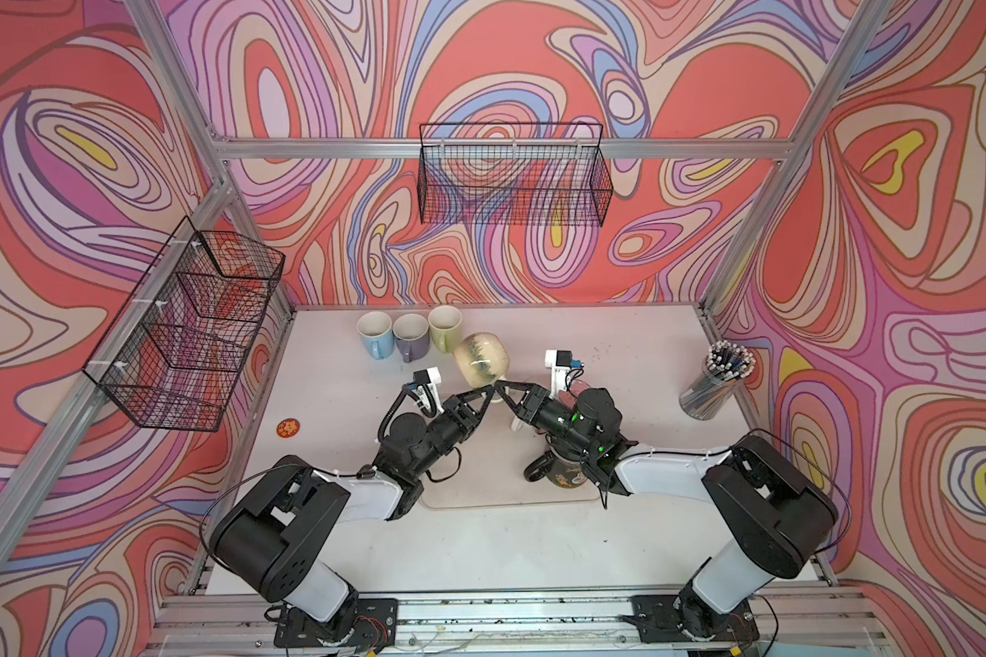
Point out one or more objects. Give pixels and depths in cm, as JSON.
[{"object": "purple ceramic mug", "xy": [411, 331], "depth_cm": 110.4}, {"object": "metal cup of pens", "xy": [726, 364], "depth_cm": 87.9}]
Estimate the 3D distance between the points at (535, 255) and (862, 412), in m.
0.739
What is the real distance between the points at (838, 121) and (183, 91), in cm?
121.1
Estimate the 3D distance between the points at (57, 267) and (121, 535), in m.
0.414
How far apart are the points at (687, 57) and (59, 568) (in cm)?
127.7
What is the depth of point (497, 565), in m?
0.831
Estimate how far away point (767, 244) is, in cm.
103.4
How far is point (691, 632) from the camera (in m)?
0.719
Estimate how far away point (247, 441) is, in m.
1.027
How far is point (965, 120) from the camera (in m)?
0.602
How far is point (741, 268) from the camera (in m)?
1.133
